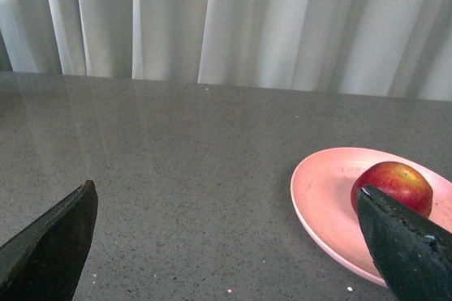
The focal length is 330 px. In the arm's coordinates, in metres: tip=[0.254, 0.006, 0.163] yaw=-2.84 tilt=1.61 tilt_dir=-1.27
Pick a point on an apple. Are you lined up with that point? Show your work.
Apple: at (393, 182)
Going straight down, the gripper lands: below the image
Error right in the image ≈ 0.221 m
Error up in the image ≈ 0.208 m
Image right, in the arm's axes = (cos(yaw), sin(yaw)) = (cos(-2.84), sin(-2.84)) = (-0.955, -0.297)
Image up, in the arm's axes = (-sin(yaw), cos(yaw)) = (0.297, -0.955)
Move = error right × image right + error up × image up = 0.221 × (-0.955, -0.297) + 0.208 × (0.297, -0.955) = (-0.149, -0.264) m
New position = tip + move = (0.254, 0.006) + (-0.149, -0.264) = (0.105, -0.258) m
Distance to move = √((-0.149)² + (-0.264)²) = 0.303 m
Lined up (within 0.02 m)? 0.303 ≥ 0.02, so no
